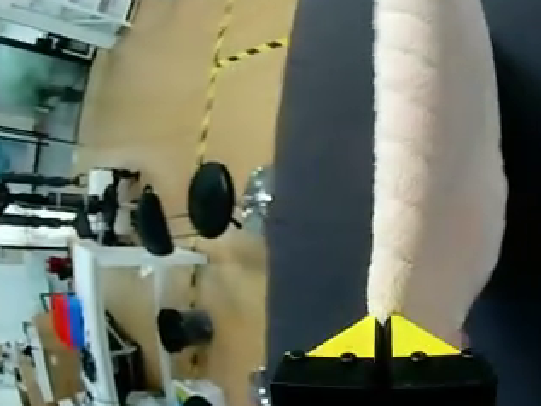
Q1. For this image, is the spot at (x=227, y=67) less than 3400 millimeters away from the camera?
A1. Yes.

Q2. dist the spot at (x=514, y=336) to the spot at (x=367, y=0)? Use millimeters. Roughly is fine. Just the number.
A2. 545

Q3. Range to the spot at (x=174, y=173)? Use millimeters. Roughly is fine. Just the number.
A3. 2331

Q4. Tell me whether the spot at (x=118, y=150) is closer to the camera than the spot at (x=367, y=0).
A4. No.

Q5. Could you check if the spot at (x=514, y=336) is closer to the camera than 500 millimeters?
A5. Yes.

